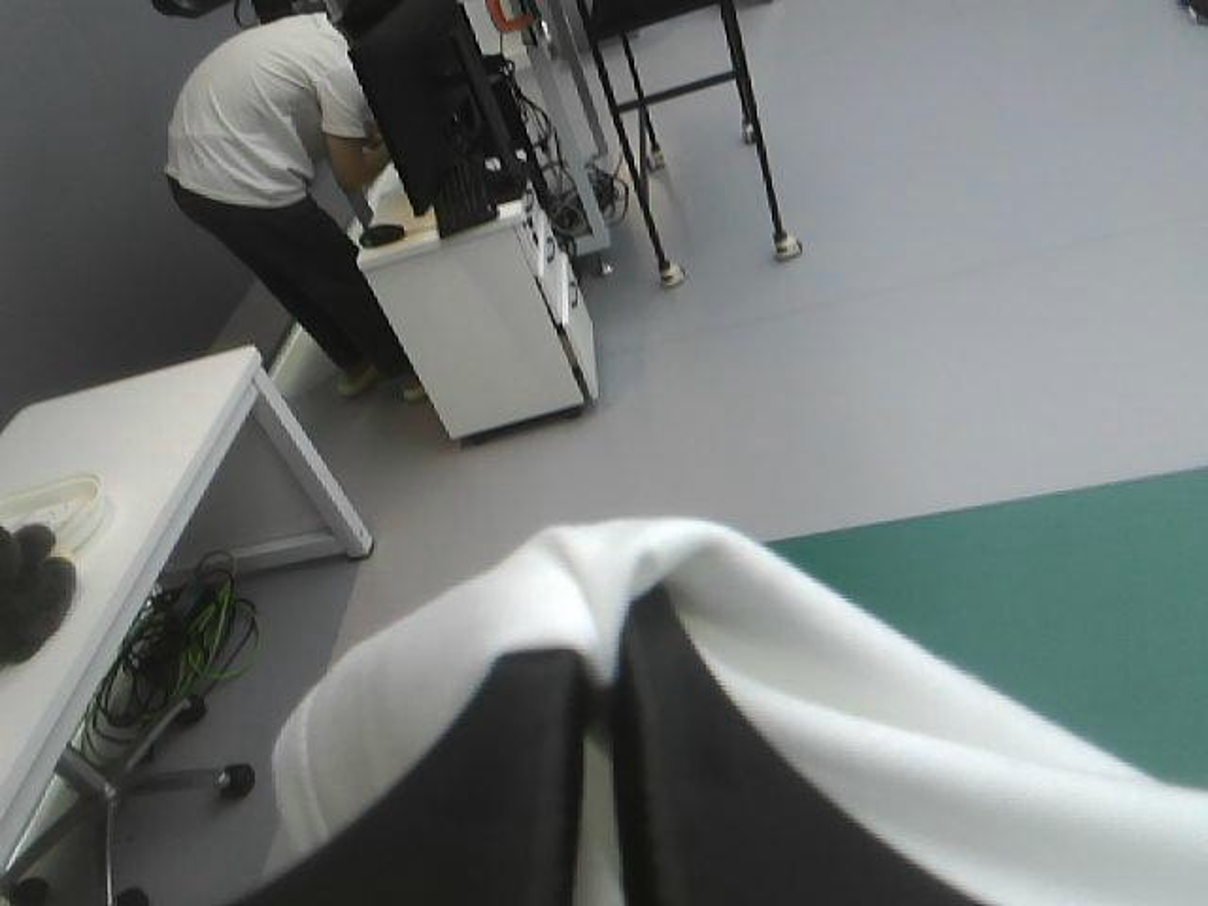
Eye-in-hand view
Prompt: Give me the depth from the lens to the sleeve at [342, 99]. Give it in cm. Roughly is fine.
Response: Roughly 226 cm.

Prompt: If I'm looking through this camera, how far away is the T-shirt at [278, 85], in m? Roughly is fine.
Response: The T-shirt at [278, 85] sits about 2.22 m away.

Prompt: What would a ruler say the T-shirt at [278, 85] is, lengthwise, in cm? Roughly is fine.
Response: About 52 cm, I think.

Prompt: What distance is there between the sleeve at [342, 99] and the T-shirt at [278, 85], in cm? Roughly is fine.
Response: Roughly 15 cm in a straight line.

